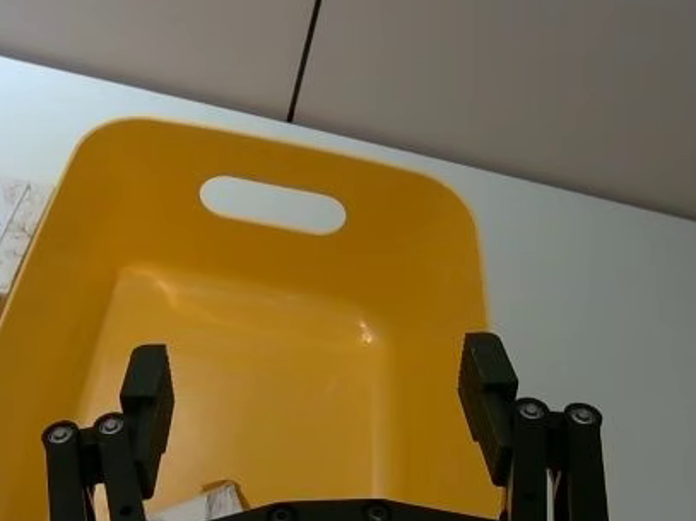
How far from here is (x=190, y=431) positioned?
0.35 metres

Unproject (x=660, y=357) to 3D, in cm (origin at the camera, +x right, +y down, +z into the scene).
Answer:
(21.9, 6.9, 48.7)

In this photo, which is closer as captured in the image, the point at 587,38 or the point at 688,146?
the point at 587,38

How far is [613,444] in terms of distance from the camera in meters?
0.43

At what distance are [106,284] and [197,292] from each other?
0.178ft

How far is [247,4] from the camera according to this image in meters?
0.44

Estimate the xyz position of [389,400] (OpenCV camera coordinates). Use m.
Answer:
(0.023, 0.082, 0.395)

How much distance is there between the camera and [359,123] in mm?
517

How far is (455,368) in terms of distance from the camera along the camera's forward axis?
1.069ft

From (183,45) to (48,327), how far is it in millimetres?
254

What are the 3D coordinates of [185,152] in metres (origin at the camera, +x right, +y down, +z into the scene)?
(-0.082, -0.054, 0.337)

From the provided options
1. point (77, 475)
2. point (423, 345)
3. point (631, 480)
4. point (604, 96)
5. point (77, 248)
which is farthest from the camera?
point (604, 96)

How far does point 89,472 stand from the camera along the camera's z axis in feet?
0.47

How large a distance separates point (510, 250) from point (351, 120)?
0.15 m

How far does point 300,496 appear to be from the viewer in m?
0.35

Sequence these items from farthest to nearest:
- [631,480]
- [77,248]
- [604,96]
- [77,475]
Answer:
[604,96], [631,480], [77,248], [77,475]

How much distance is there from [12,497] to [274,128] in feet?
1.06

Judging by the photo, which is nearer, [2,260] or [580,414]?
[580,414]

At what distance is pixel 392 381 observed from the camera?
15.72 inches

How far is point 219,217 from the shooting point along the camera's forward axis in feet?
1.22

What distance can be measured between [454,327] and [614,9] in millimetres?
230

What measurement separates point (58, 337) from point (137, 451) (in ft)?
0.62

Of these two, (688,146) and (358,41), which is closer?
(358,41)
